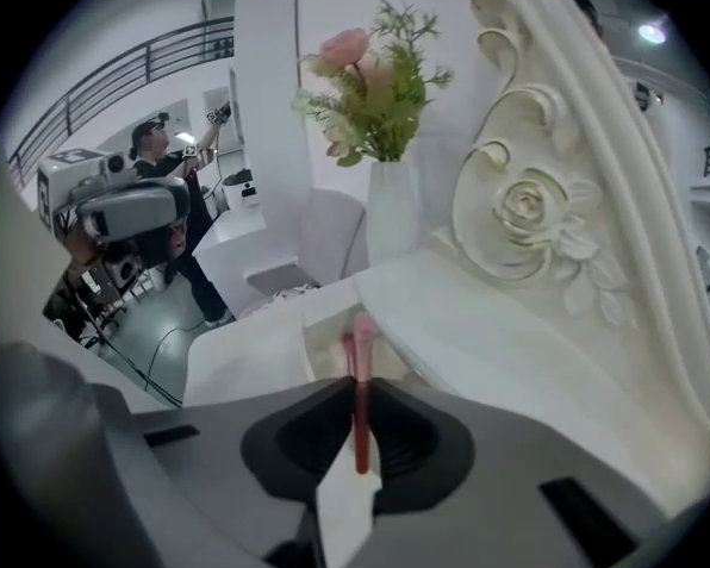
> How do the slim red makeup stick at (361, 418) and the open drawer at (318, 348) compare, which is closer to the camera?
slim red makeup stick
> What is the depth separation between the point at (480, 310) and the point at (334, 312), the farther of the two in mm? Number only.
45
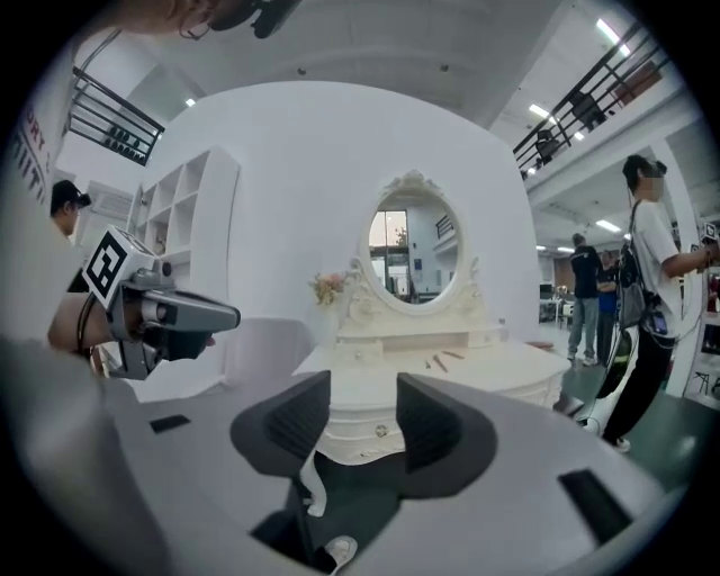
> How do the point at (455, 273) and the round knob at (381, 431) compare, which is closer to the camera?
round knob at (381, 431)
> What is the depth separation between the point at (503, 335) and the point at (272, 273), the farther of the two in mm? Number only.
190
